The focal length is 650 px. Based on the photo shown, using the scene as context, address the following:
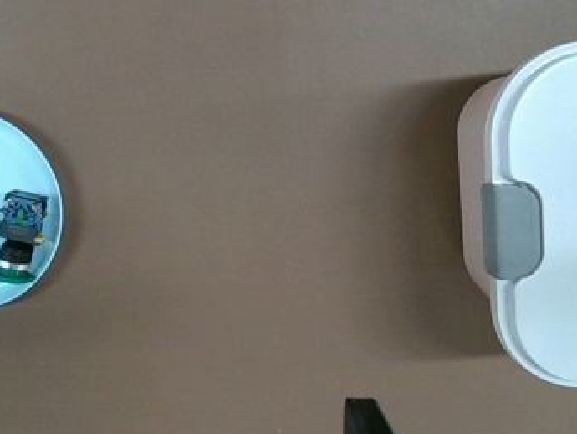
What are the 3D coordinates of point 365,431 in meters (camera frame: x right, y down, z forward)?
(0.015, 0.043, 0.139)

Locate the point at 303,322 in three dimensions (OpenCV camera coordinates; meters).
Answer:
(0.012, 0.097, 0.615)

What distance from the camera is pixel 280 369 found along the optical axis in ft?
2.041

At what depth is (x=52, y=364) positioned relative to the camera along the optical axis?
59.9 cm

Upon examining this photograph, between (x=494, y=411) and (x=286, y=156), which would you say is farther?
(x=494, y=411)

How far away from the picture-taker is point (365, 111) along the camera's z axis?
58.2cm

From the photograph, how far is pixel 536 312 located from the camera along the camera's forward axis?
0.469 m

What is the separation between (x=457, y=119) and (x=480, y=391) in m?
0.255

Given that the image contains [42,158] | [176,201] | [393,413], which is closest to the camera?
[42,158]

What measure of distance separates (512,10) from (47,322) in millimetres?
502

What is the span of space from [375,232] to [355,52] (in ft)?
0.529

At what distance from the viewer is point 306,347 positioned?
2.036 ft

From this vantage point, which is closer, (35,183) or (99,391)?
(35,183)

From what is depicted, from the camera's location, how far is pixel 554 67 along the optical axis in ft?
1.451

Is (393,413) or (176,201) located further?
(393,413)

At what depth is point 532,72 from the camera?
445mm

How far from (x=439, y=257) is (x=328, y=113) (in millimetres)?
166

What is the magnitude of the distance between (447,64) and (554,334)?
24.2 cm

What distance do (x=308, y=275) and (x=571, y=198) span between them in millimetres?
235

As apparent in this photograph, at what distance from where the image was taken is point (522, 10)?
0.580 meters

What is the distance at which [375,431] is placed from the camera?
13.8cm

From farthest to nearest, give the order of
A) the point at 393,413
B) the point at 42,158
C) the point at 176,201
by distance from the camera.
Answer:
the point at 393,413 > the point at 176,201 > the point at 42,158

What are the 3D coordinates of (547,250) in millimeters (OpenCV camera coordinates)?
(171, 21, 462)
